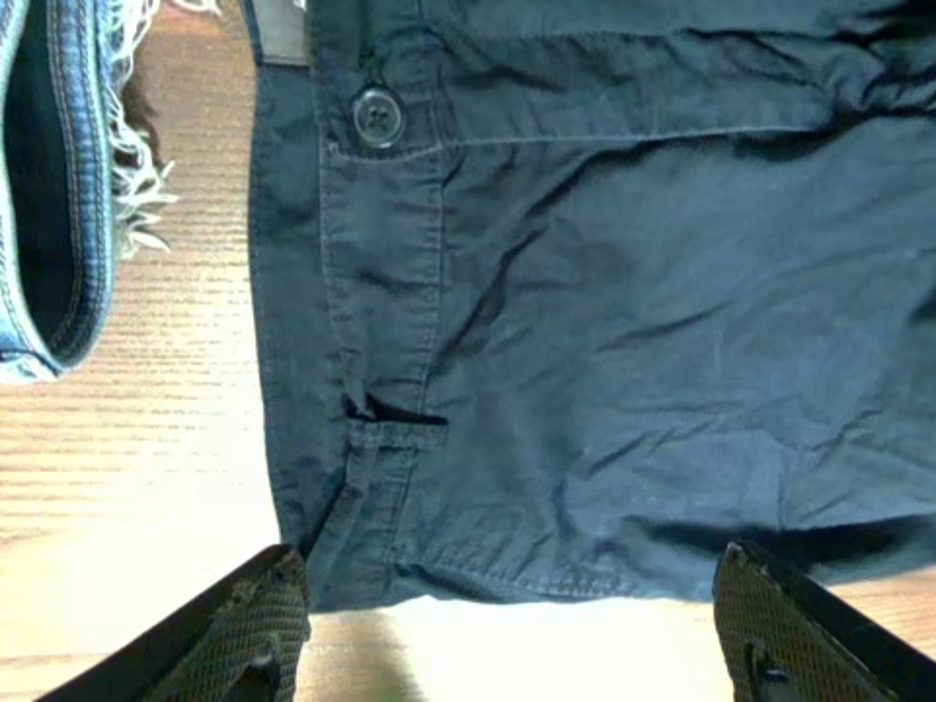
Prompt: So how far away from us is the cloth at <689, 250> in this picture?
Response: 9.9 inches

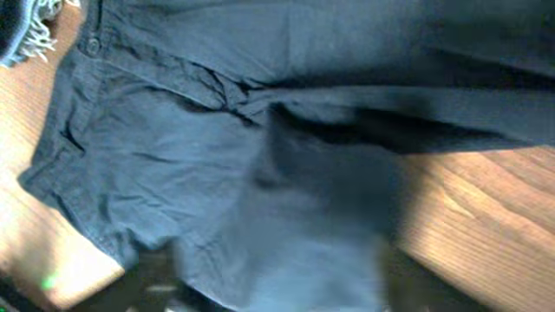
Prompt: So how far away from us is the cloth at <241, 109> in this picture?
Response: 11.0 inches

